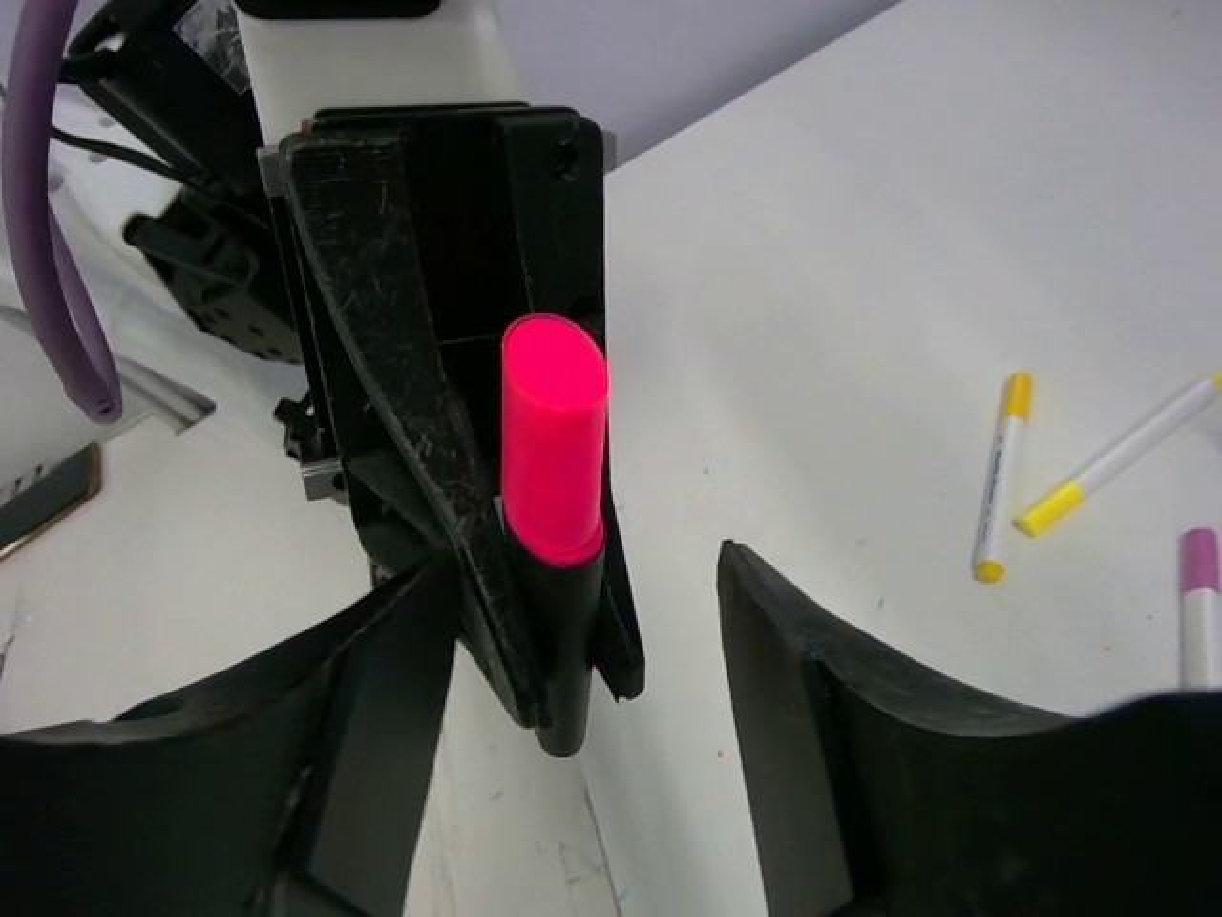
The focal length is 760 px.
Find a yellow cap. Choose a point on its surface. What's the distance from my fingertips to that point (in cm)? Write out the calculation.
Where the fingertips would meet: pixel (588, 562), depth: about 14.9 cm
Yellow cap: pixel (1037, 520), depth: about 37.2 cm
Forward = object depth - fingertip depth = 37.2 - 14.9 = 22.3 cm
Right of the fingertips: about 21.5 cm
Down from the fingertips: about 0.9 cm
Distance = sqrt(forward^2 + right^2 + down^2) = sqrt(22.3^2 + 21.5^2 + 0.9^2) = 31.0 cm
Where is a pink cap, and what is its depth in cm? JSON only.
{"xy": [554, 367], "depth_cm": 11.2}
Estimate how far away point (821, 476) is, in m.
0.44
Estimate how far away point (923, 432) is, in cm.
42.6
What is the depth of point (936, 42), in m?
0.59
